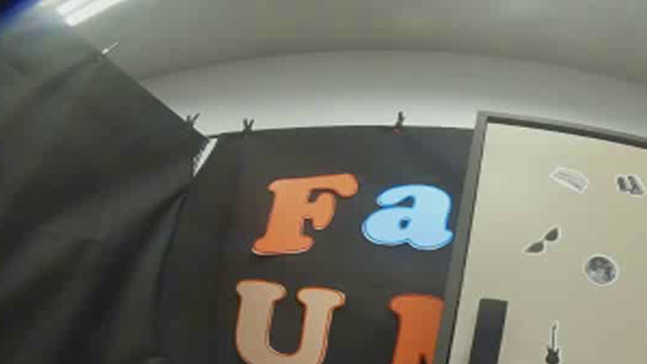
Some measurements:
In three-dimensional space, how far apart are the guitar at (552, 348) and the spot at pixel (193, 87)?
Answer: 3.20 metres
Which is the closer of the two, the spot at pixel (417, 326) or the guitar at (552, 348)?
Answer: The guitar at (552, 348)
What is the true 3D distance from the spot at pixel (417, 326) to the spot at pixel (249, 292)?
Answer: 0.51 metres
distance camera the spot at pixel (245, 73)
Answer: 2.92 metres
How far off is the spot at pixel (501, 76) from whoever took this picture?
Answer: 2.29 metres
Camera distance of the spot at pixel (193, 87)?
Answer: 3.04 metres
